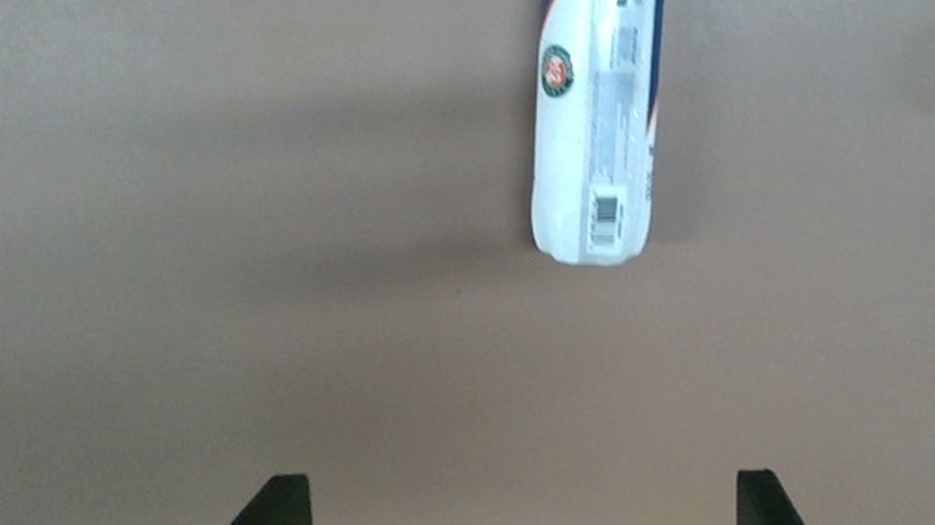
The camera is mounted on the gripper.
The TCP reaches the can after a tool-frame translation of 3.1 cm to the right, 11.0 cm up and 25.8 cm forward.
